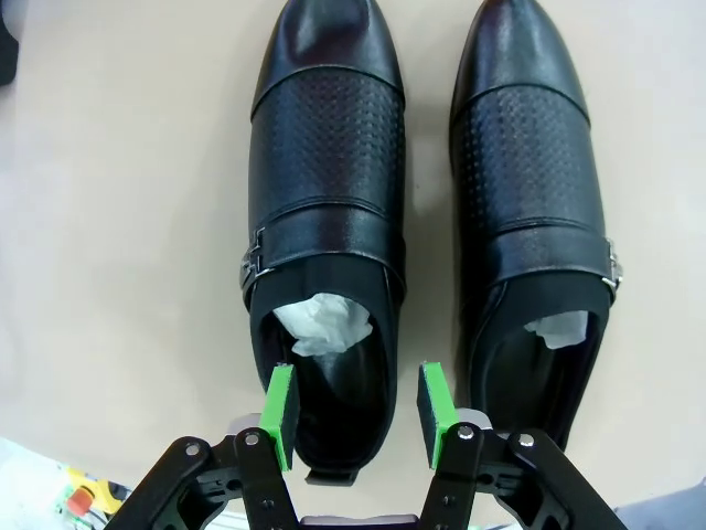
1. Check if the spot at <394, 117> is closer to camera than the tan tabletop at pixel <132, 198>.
Yep.
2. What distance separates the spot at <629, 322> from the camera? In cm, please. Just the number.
25.0
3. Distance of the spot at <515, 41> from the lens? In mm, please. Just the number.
173
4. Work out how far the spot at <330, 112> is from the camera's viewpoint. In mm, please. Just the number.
179
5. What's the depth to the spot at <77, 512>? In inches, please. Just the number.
16.9
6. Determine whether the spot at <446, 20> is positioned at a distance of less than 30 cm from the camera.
Yep.
